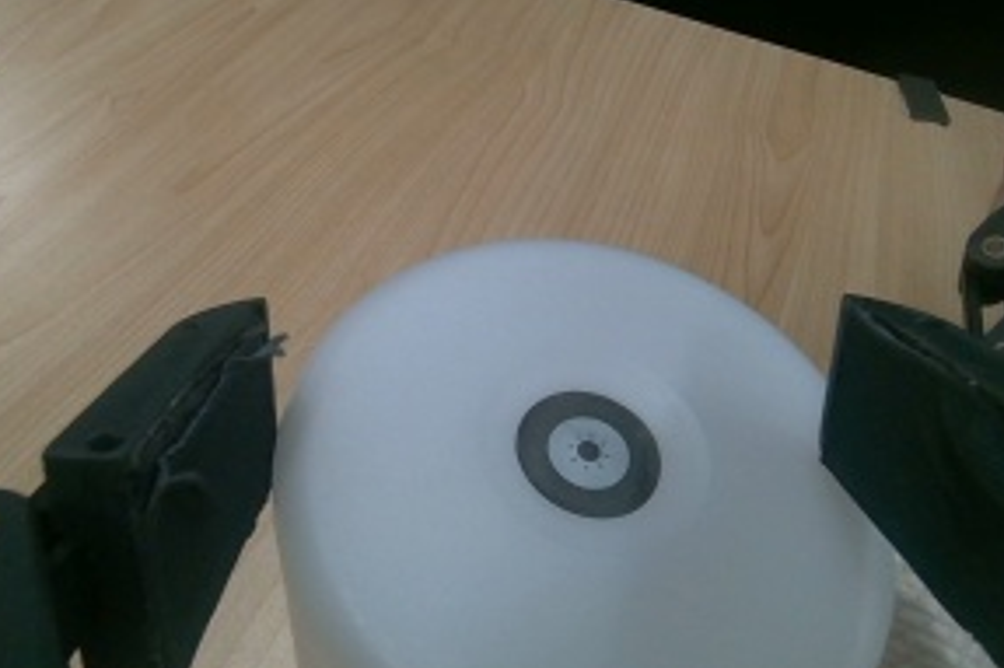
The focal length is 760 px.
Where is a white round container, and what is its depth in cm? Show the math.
Position in the image: (578, 547)
Edge pixels: (278, 480), (830, 480)
Span in the image = 830 - 278 = 552 px
True span ≈ 6.7 cm
Distance = focal length · true span / span in the image = 760 · 6.7 / 552 = 9.2 cm
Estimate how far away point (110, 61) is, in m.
0.355
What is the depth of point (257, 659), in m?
0.189
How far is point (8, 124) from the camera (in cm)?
31.6
